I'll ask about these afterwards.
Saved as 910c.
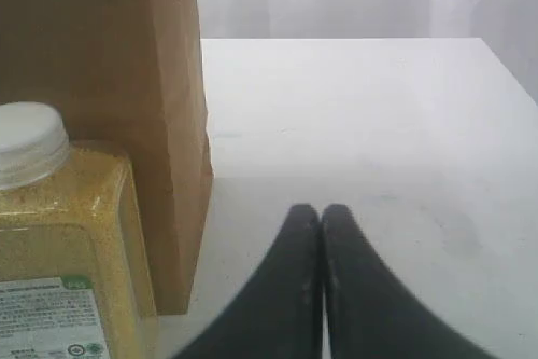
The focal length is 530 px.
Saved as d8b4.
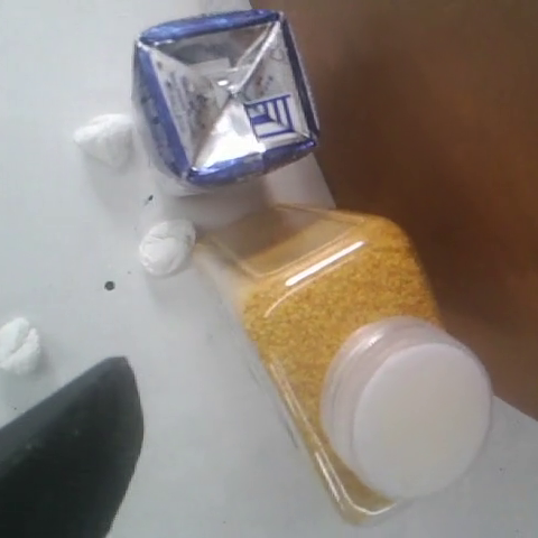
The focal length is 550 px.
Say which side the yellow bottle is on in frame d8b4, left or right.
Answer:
Right.
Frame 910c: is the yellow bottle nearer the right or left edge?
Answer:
Left.
